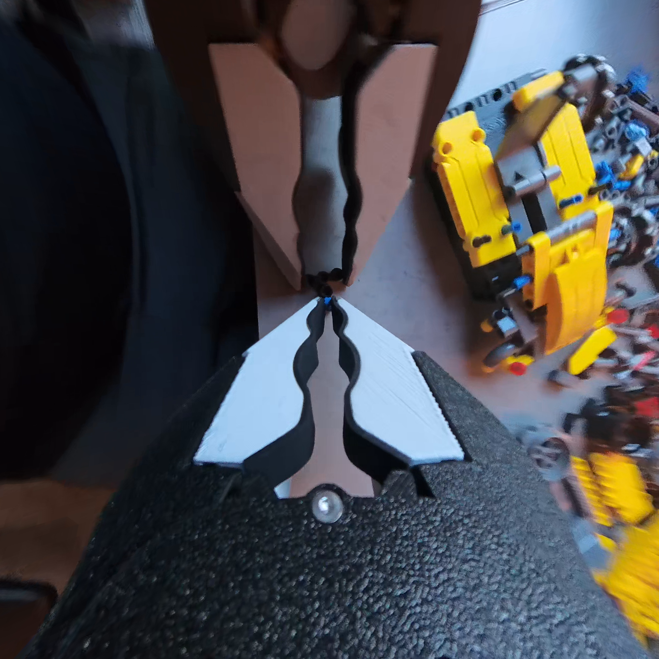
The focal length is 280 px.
Prompt: camera to the spot at pixel (216,34) distance pls
(Unit: cm) Leave out the unit.
Response: 7.6

Prompt: Would you say the spot at pixel (337,78) is behind the spot at pixel (151,299), depth-wise, from the camera's view?
Response: No.

Prompt: How far from the camera would you say the spot at pixel (183,305) is? (Unit: cm) Leave out the unit.
Response: 24.7

Prompt: distance camera the spot at pixel (525,321)
(Unit: cm) Leave out the unit.
Response: 14.8

Prompt: Camera-to-spot at pixel (88,227) range? (Unit: cm) Leave out the unit.
Response: 18.7

Prompt: Checking: how far is the spot at pixel (315,114) from my camera right now? (Unit: cm) Leave out the unit.
Response: 15.7

Prompt: What distance is there between the spot at pixel (88,227) and the spot at pixel (525,321)? (Unit: cm) Leave out the unit.
Response: 27.9

